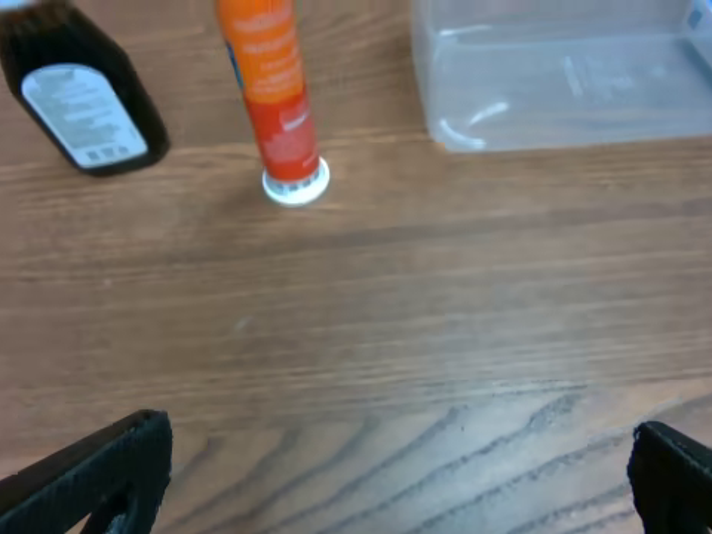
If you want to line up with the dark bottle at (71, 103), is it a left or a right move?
left

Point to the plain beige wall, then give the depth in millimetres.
plain beige wall not found

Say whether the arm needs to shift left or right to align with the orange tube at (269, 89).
left

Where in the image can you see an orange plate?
not in view

